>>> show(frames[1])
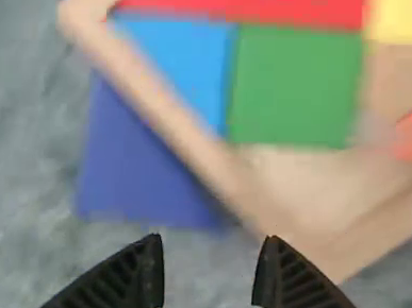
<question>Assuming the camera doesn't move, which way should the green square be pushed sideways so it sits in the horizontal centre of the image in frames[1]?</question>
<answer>left</answer>
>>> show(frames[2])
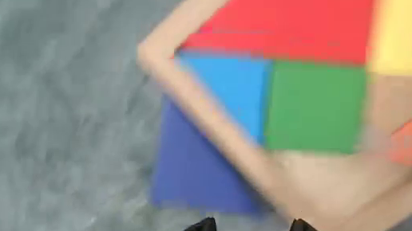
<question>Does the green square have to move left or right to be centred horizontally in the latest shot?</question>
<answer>left</answer>
